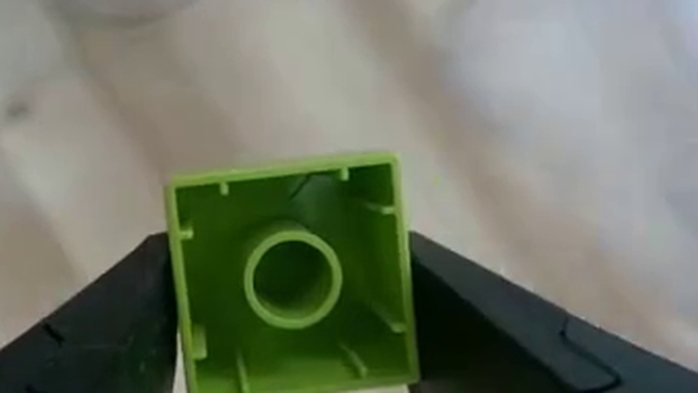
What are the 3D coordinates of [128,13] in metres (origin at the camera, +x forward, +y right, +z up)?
(0.188, -0.065, 0.054)

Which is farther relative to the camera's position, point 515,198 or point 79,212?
point 515,198

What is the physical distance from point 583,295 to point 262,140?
11.9 centimetres

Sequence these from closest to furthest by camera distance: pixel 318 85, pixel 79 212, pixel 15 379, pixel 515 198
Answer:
pixel 15 379 < pixel 79 212 < pixel 318 85 < pixel 515 198

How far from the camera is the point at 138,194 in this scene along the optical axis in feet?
0.625

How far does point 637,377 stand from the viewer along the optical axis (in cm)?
6.8

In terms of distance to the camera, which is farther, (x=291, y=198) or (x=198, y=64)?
(x=198, y=64)

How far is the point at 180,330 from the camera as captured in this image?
94 mm

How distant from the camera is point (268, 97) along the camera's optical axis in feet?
0.665

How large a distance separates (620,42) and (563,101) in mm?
30

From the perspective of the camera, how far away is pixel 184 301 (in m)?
0.091

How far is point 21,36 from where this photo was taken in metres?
0.178

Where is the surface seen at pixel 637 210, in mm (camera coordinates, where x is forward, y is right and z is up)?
(244, 95, -4)

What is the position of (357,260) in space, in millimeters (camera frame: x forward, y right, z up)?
(109, 1, -10)

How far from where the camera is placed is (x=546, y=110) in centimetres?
23.3

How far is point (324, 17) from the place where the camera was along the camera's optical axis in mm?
207

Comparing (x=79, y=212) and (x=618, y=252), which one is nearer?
(x=79, y=212)

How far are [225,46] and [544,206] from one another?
0.117 m

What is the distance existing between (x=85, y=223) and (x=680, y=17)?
0.210 m

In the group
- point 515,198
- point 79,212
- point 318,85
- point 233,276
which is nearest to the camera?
point 233,276

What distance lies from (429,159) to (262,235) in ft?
0.420

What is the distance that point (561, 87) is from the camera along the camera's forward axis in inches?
9.22

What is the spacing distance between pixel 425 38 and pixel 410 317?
13.9 cm
